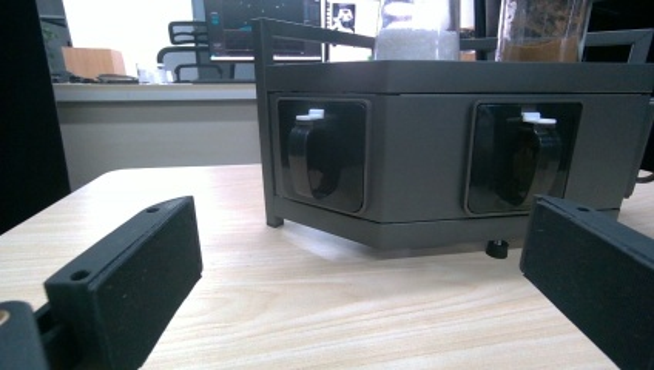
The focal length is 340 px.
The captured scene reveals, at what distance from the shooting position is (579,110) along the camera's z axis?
153 millimetres

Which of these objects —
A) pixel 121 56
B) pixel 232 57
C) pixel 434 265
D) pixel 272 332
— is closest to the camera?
pixel 272 332

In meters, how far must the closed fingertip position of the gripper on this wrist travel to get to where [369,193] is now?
0.036

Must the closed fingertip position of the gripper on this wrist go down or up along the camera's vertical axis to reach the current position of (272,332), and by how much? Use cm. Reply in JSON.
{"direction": "down", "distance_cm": 4.2}

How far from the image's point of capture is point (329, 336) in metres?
0.111

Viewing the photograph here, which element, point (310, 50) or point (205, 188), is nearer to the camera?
point (205, 188)

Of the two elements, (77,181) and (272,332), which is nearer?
(272,332)

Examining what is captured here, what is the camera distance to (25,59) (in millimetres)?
951

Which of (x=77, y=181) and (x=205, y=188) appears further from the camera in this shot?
(x=77, y=181)

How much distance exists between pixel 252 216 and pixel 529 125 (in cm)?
16.7

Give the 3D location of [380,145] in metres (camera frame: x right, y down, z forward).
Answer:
(0.022, -0.017, 0.140)

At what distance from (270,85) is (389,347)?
0.132 metres

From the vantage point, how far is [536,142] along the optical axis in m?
0.137

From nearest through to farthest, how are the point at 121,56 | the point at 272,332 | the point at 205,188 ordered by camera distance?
the point at 272,332 < the point at 205,188 < the point at 121,56

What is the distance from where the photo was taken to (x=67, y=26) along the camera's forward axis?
3.037 metres

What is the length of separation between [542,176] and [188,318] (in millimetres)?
151

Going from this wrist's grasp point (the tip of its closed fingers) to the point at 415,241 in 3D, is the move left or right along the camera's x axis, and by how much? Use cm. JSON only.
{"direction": "right", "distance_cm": 3.1}

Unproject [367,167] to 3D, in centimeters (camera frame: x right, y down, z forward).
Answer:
(1.7, -0.8, 14.5)

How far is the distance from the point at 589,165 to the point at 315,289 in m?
0.147

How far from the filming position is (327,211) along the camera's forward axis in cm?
16.7

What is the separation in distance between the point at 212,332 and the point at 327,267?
6.1cm

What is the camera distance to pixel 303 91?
161 millimetres

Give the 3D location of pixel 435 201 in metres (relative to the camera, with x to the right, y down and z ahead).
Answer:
(0.049, 0.007, 0.152)

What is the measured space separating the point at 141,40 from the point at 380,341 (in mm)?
3563

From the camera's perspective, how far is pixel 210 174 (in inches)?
13.39

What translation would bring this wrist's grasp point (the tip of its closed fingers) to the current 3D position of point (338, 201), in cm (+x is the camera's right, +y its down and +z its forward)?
(-0.4, 0.0, 4.6)

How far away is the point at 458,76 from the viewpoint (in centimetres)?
13.9
